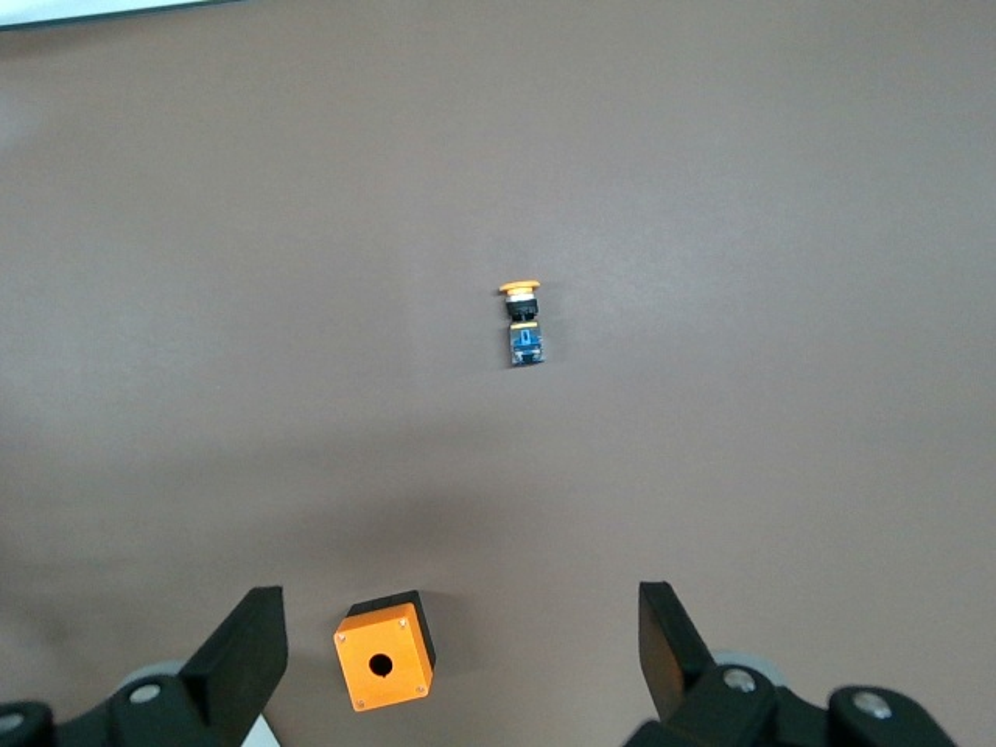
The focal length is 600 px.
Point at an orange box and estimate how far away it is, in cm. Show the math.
Location: (385, 649)
Opposite edges: (372, 601), (399, 702)
Size in pixels = √((399 - 372)² + (702 - 601)²) = 105 px
Real size ≈ 9.6 cm
Depth = focal length × real size / size in pixels = 600 × 9.6 / 105 = 54.9 cm
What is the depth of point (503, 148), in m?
0.581
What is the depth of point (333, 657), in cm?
61.6
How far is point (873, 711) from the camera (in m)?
0.093
